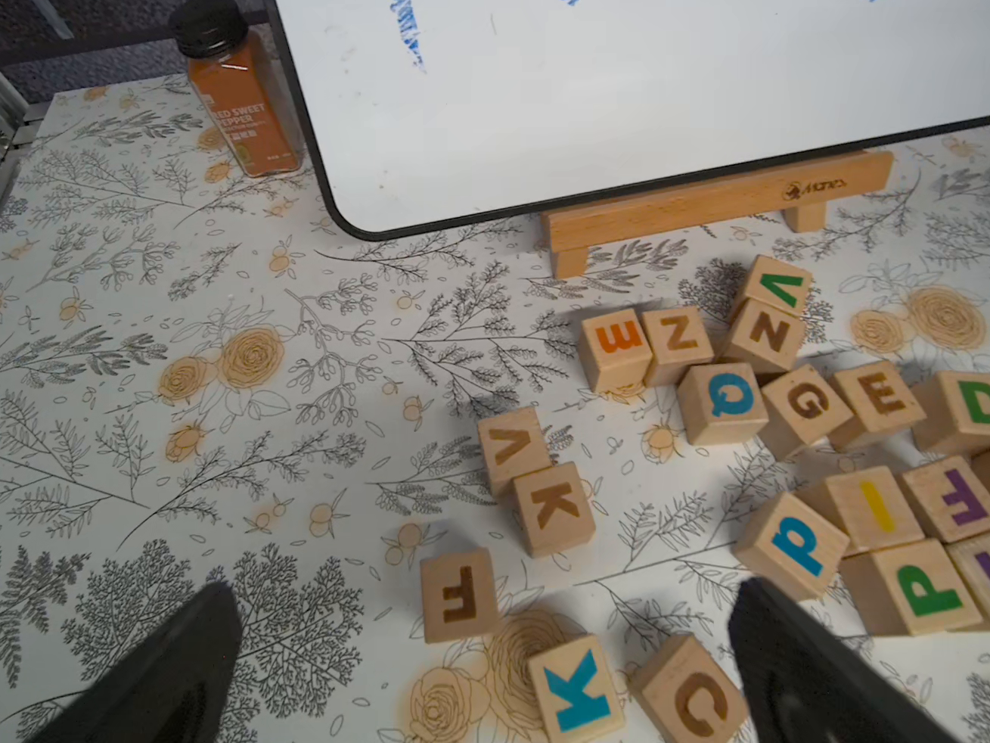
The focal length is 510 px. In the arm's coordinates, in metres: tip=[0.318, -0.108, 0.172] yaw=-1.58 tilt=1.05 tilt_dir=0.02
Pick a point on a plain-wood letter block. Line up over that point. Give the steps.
Plain-wood letter block: pixel (686, 691)
Going straight down, the gripper lands at: (500, 640)
Gap right in the picture ≈ 0.070 m
Gap up in the picture ≈ -0.017 m
Picture right, in the arm's axes = (cos(yaw), sin(yaw)) = (cos(-1.58), sin(-1.58)) = (-0.009, -1.000)
Picture up, in the arm's axes = (-sin(yaw), cos(yaw)) = (1.000, -0.009)
Move = gap right * picture right + gap up * picture up = 0.070 * (-0.009, -1.000) + (-0.017) * (1.000, -0.009) = (-0.018, -0.070) m
Target = tip + move = (0.318, -0.108) + (-0.018, -0.070) = (0.300, -0.178) m
Length of the move = sqrt((-0.018)^2 + (-0.070)^2) = 0.072 m
Lined up to begin with (within 0.02 m)? 0.072 >= 0.02, so no
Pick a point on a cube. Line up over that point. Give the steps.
Cube: pixel (973, 418)
Going straight down, the gripper lands at: (500, 640)
Gap right in the picture ≈ 0.221 m
Gap up in the picture ≈ 0.079 m
Picture right, in the arm's axes = (cos(yaw), sin(yaw)) = (cos(-1.58), sin(-1.58)) = (-0.009, -1.000)
Picture up, in the arm's axes = (-sin(yaw), cos(yaw)) = (1.000, -0.009)
Move = gap right * picture right + gap up * picture up = 0.221 * (-0.009, -1.000) + 0.079 * (1.000, -0.009) = (0.077, -0.222) m
Target = tip + move = (0.318, -0.108) + (0.077, -0.222) = (0.395, -0.330) m
Length of the move = sqrt(0.077^2 + (-0.222)^2) = 0.235 m
Lined up to begin with (within 0.02 m)? 0.235 >= 0.02, so no
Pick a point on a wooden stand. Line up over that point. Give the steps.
Wooden stand: pixel (807, 184)
Going straight down, the gripper lands at: (500, 640)
Gap right in the picture ≈ 0.174 m
Gap up in the picture ≈ 0.195 m
Picture right, in the arm's axes = (cos(yaw), sin(yaw)) = (cos(-1.58), sin(-1.58)) = (-0.009, -1.000)
Picture up, in the arm's axes = (-sin(yaw), cos(yaw)) = (1.000, -0.009)
Move = gap right * picture right + gap up * picture up = 0.174 * (-0.009, -1.000) + 0.195 * (1.000, -0.009) = (0.193, -0.176) m
Target = tip + move = (0.318, -0.108) + (0.193, -0.176) = (0.511, -0.284) m
Length of the move = sqrt(0.193^2 + (-0.176)^2) = 0.261 m
Lined up to begin with (within 0.02 m)? 0.261 >= 0.02, so no
